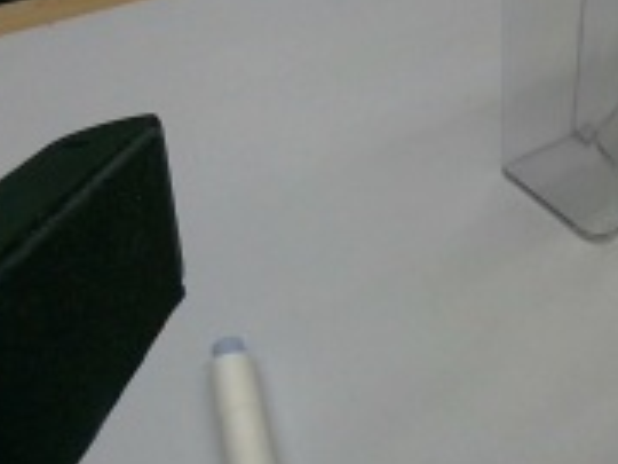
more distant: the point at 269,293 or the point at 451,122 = The point at 451,122.
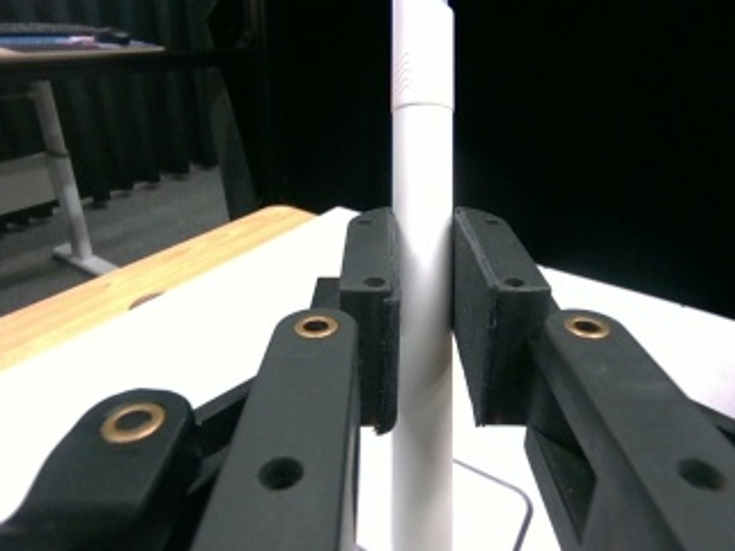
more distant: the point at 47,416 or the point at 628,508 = The point at 47,416.
